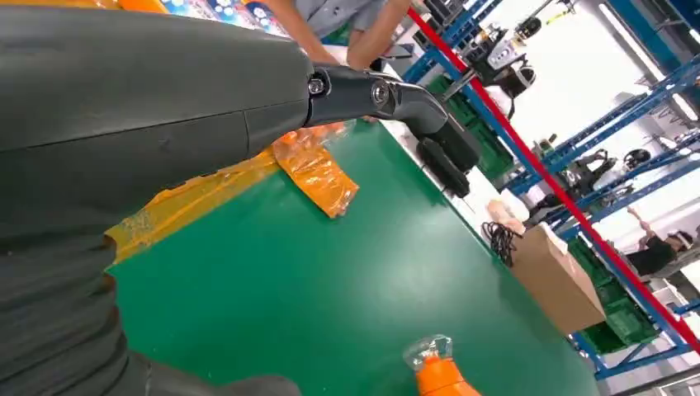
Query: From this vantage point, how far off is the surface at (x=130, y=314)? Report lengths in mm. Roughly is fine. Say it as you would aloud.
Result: two hundred fifty-eight millimetres
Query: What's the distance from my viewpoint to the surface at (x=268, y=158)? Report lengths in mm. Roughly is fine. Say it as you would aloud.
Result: four hundred eighty-seven millimetres
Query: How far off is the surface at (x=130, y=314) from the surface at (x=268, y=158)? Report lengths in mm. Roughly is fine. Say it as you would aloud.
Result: two hundred seventy-three millimetres
